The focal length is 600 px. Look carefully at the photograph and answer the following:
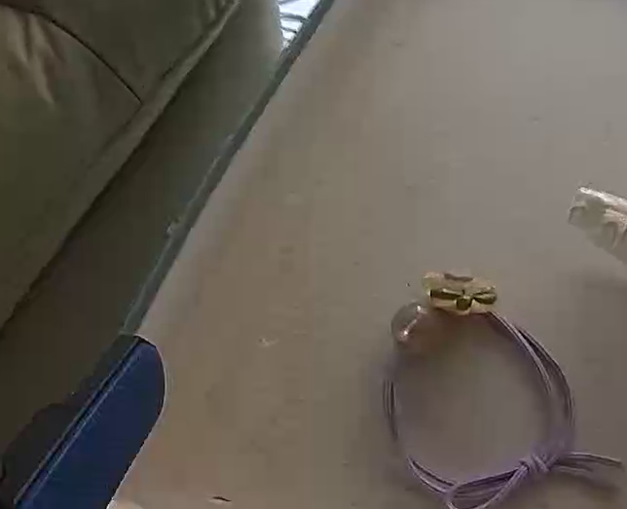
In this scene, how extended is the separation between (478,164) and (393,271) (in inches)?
1.73

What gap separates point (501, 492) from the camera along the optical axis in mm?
133

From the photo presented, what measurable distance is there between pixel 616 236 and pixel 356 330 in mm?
73

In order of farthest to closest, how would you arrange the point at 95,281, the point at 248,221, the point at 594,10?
1. the point at 95,281
2. the point at 594,10
3. the point at 248,221

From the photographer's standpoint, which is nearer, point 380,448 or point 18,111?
point 380,448

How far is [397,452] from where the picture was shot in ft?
0.47

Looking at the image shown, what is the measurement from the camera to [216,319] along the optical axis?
0.531ft

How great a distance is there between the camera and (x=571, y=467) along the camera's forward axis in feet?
0.44

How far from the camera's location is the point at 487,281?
15.6cm

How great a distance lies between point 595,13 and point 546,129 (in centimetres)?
6.8

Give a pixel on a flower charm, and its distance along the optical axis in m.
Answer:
(461, 294), 0.149 m

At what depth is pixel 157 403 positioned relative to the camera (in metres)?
0.11

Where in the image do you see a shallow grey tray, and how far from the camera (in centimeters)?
(601, 11), 20.2 centimeters

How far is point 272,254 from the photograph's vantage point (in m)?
0.17

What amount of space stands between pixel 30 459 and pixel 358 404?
0.09 metres

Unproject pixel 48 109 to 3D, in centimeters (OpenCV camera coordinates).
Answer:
(-19.2, -9.5, 39.1)

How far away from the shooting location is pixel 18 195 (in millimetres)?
389

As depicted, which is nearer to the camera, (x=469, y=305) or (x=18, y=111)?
(x=469, y=305)

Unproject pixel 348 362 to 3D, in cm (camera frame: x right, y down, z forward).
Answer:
(0.9, 2.8, 15.6)
